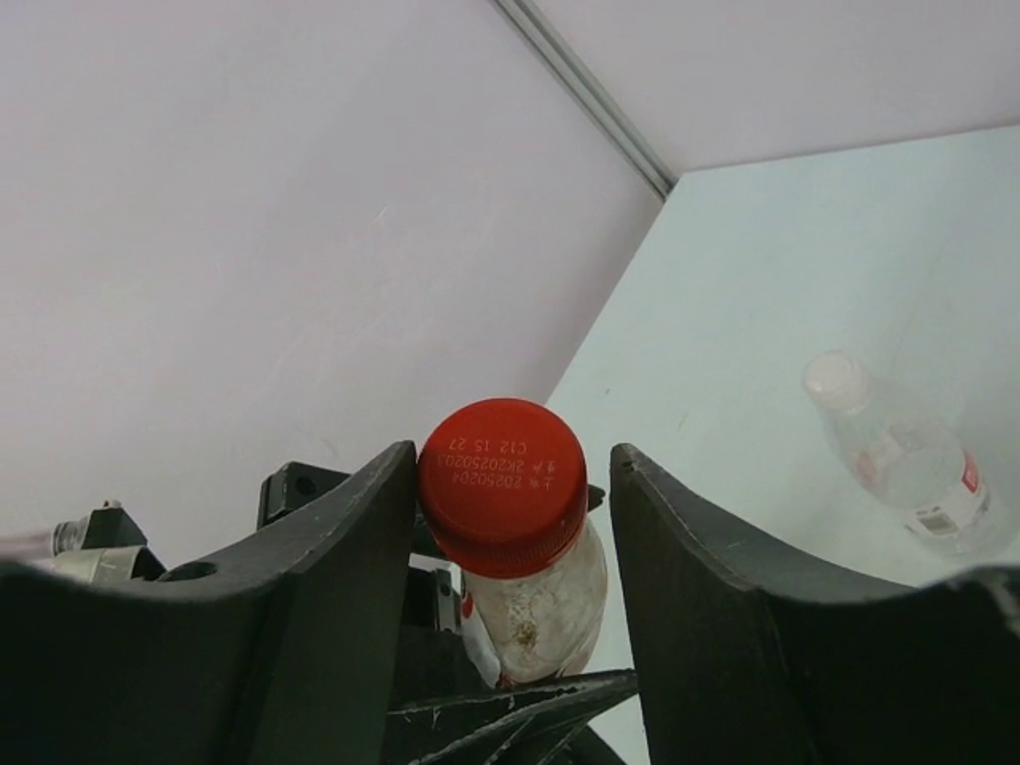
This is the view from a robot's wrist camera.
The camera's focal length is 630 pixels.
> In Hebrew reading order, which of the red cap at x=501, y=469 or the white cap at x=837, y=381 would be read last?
The red cap.
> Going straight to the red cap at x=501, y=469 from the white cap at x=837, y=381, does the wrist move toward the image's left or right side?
Left.
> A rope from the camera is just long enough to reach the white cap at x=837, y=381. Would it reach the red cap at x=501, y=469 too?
Yes.
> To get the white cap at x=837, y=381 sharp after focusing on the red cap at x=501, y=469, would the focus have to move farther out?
Yes.
